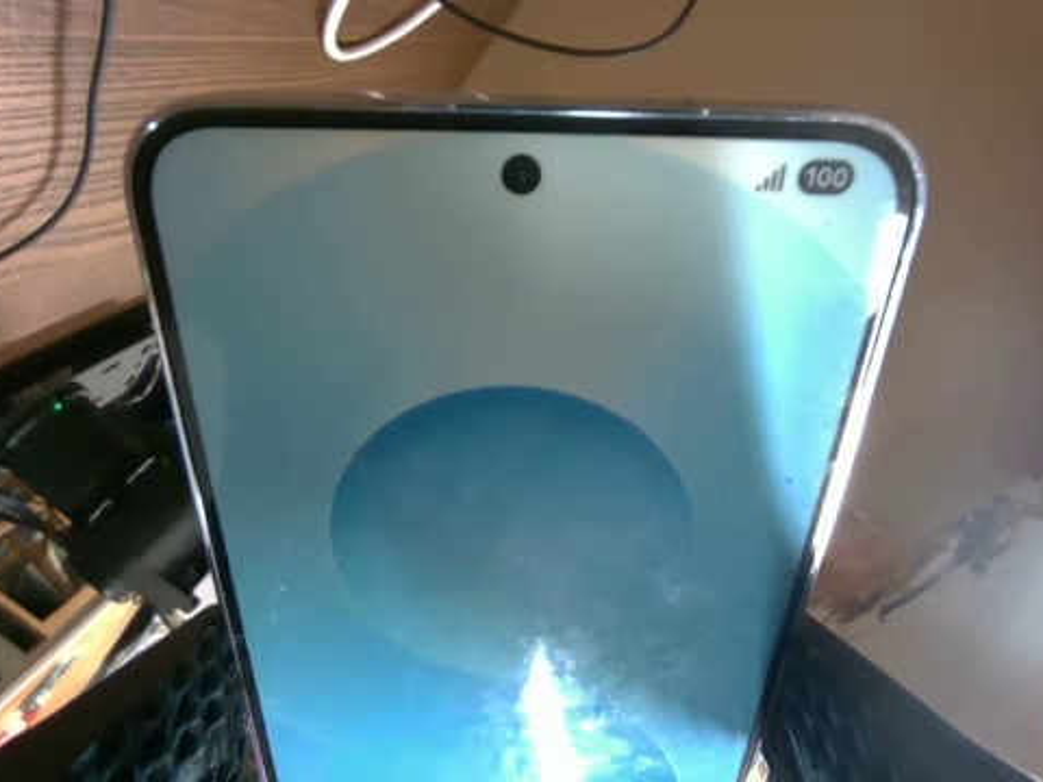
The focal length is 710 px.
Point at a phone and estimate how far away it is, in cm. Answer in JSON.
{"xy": [522, 316], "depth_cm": 6.8}
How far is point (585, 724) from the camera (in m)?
0.092
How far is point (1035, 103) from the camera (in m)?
0.644
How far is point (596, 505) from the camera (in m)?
0.077
